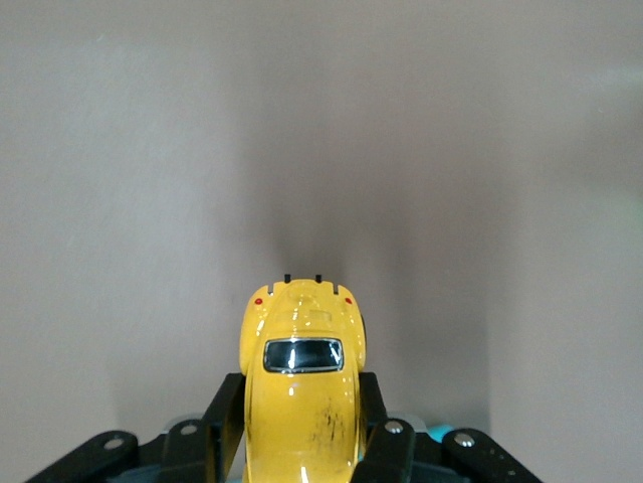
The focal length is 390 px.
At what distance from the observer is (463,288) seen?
1.146ft

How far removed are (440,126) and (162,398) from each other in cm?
31.6

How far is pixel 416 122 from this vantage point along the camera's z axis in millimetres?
322

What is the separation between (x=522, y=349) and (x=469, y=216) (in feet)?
0.467

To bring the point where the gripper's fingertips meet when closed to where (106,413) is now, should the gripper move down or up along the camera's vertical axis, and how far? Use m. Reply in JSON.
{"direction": "down", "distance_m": 0.065}

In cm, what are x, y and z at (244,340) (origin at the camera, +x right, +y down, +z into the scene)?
(-3.0, 3.5, 14.5)

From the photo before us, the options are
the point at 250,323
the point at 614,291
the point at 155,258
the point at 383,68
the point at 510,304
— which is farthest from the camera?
the point at 614,291

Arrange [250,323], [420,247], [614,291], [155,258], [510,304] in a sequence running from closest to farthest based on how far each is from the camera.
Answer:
[250,323] < [155,258] < [420,247] < [510,304] < [614,291]

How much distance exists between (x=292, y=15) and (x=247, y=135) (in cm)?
9.6

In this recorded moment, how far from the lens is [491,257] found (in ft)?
1.155

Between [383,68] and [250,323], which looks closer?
[250,323]

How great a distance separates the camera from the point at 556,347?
1.244ft

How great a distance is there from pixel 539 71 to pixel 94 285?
1.332 feet

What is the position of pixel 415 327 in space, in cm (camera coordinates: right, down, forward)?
(8.0, 7.2, 34.3)

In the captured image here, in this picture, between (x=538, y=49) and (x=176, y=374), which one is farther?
(x=538, y=49)

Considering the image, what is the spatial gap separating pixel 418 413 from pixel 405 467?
0.287 meters

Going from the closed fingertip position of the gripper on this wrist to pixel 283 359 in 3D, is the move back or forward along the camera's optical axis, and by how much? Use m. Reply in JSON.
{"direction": "back", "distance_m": 0.032}

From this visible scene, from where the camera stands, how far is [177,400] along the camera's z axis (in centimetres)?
30.6

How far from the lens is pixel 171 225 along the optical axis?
0.952 feet

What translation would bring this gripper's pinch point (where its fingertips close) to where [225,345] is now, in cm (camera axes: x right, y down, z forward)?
(-6.8, 1.7, 14.5)

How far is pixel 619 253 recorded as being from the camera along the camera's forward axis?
383 mm

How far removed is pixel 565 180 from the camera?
1.180ft

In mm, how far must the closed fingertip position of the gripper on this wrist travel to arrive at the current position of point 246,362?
35

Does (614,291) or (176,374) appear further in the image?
(614,291)

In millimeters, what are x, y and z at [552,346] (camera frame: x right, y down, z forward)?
(223, 98, 378)

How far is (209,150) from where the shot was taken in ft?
0.951

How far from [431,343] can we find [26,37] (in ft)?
1.251
